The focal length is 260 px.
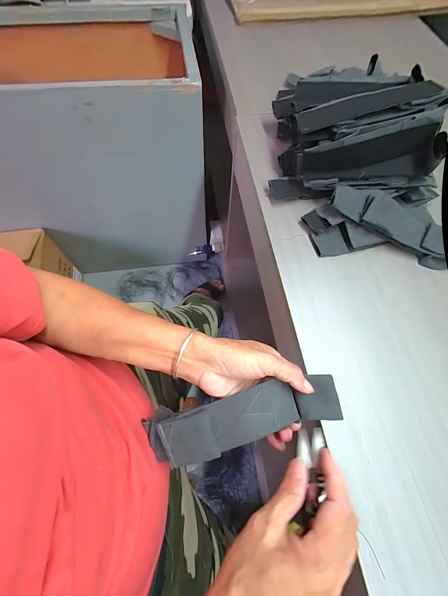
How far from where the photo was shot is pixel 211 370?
0.263 meters

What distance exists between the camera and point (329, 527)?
193mm

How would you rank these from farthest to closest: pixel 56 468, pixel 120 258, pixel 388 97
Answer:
pixel 120 258 → pixel 388 97 → pixel 56 468

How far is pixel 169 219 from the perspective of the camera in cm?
107.7

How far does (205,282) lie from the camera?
1.197 metres

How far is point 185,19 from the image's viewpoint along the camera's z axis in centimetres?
76.5

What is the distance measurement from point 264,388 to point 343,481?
0.096 m

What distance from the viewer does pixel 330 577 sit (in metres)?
0.180

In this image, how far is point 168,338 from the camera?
0.895 feet

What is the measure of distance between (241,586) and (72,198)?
104.8 centimetres

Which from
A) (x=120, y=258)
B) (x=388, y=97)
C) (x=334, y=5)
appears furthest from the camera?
(x=120, y=258)

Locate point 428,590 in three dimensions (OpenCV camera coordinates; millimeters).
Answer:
(192, 276, 255)

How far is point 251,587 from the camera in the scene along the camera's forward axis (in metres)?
0.183

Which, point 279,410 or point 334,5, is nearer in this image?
point 279,410

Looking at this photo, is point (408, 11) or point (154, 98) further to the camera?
point (408, 11)

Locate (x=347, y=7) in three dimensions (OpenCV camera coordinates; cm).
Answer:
(33.8, -80.0, 71.2)

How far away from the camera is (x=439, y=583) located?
25.7 centimetres

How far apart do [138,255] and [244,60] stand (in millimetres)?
783

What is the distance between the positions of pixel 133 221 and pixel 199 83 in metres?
0.586

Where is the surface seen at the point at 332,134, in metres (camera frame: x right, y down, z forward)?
(0.158, -0.240, 0.384)

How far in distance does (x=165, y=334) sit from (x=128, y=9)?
3.234 ft

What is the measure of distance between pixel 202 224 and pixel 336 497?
3.385 feet

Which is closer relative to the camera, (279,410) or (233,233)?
(279,410)
